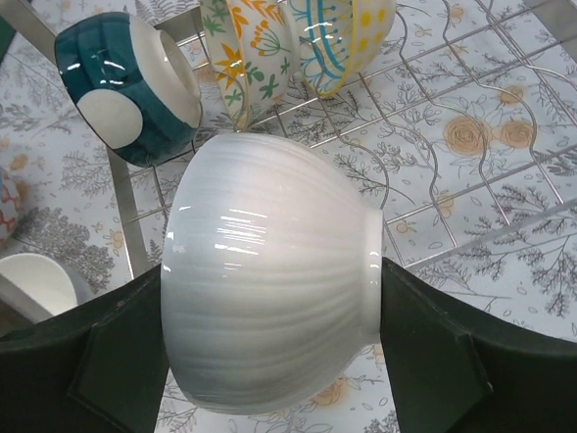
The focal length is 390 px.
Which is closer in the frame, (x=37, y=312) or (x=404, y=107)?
(x=37, y=312)

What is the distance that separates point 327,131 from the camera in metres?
0.362

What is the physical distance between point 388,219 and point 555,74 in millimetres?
199

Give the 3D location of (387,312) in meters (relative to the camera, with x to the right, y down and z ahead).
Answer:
(0.033, 0.032, 0.130)

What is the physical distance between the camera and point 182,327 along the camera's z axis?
0.117 meters

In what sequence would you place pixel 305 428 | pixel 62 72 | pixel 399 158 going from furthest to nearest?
pixel 399 158 > pixel 305 428 > pixel 62 72

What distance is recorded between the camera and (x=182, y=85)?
0.897 feet

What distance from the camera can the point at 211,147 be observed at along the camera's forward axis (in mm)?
138

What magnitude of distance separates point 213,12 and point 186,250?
27.3 centimetres

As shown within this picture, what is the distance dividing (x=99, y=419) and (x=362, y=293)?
0.085 meters

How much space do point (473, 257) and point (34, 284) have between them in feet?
1.182

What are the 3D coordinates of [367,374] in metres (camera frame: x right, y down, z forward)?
(0.059, 0.119, 0.288)

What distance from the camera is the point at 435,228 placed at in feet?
1.033

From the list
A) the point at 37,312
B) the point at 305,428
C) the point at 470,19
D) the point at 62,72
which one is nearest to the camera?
the point at 37,312

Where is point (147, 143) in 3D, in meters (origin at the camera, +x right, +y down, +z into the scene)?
(-0.100, -0.052, 0.272)

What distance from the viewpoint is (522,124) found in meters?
0.331

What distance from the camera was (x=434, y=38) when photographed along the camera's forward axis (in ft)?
1.229

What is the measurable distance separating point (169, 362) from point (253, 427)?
200 mm

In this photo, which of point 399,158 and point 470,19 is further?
point 470,19

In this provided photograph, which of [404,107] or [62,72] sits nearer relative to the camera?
[62,72]

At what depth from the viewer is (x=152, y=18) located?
0.452 m

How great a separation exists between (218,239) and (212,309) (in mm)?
21

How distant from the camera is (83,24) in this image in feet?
0.834
